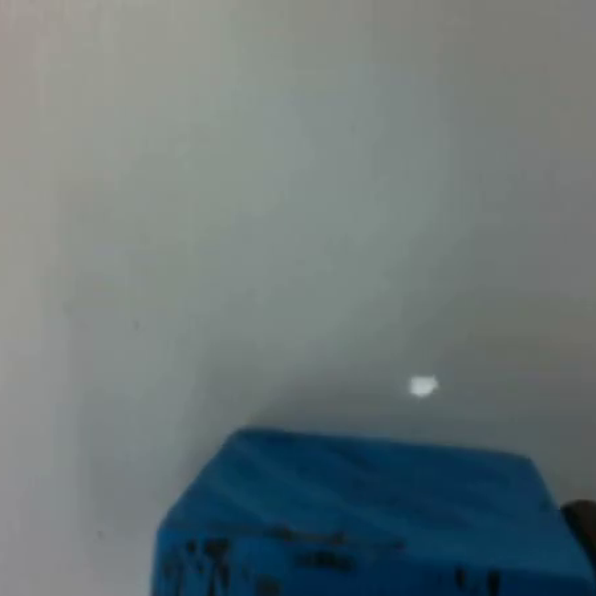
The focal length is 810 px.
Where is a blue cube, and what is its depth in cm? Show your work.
Position in the image: (372, 538)
Edges: (158, 532), (571, 532)
Size in pixels = 571 - 158 = 413 px
Physical size ≈ 5.3 cm
Depth = focal length × physical size / size in pixels = 810 × 5.3 / 413 = 10.4 cm
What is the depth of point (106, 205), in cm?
14.1
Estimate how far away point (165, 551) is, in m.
0.10
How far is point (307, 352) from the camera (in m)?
0.14
